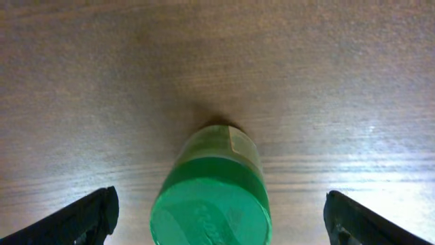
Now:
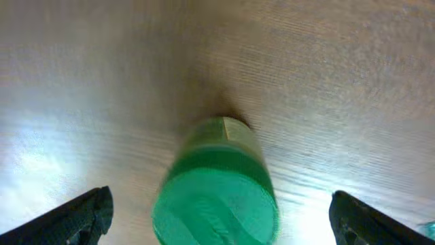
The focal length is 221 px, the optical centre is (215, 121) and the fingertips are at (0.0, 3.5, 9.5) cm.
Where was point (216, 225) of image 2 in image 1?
[211, 233]
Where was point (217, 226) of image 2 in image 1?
[212, 234]
